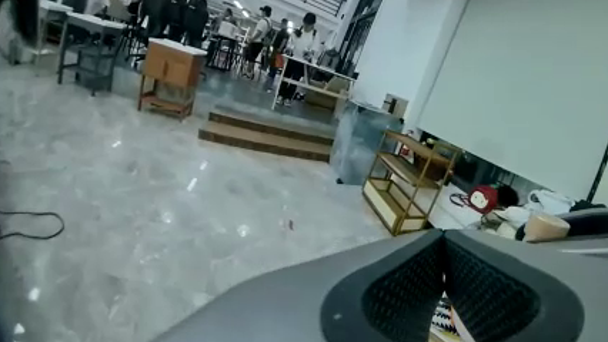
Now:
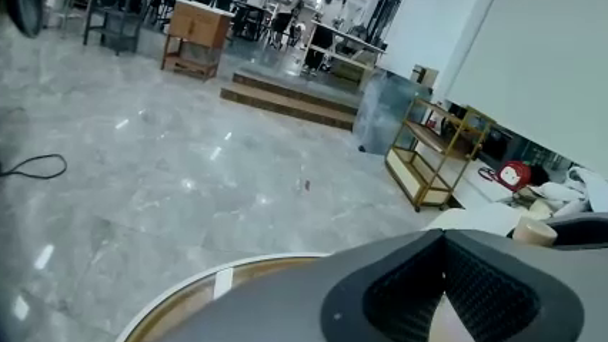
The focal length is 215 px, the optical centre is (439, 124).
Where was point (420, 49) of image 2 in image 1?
[390, 78]
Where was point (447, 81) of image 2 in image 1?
[417, 110]
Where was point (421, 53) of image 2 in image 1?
[391, 82]
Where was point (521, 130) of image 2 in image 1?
[487, 155]
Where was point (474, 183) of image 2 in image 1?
[447, 208]
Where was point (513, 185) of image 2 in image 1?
[482, 209]
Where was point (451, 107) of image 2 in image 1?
[422, 135]
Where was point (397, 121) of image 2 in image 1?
[371, 152]
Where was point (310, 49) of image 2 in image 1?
[283, 81]
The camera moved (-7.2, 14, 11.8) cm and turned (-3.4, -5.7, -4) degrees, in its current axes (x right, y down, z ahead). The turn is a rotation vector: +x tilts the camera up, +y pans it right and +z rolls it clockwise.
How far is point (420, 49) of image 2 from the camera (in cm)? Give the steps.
Match in image 1: (390, 78)
Lens distortion: small
With the camera's turn undone = (390, 78) rotated by (3.4, 5.7, 4) degrees = (415, 63)
Shift in y = 63 - 49 = 14 px
Pixels from centre = 63 - 124 = -61 px
Depth = (focal length * move down - pixels from centre * move ahead) / shift = (215 * 14 - (-61) * 11.8) / 14 = (3010 - (-719.8)) / 14 = 3729.8 / 14 = 266.4 cm
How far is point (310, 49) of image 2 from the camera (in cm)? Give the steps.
Match in image 1: (283, 81)
Lens distortion: too large to triangulate
Estimated depth: about 269.2 cm
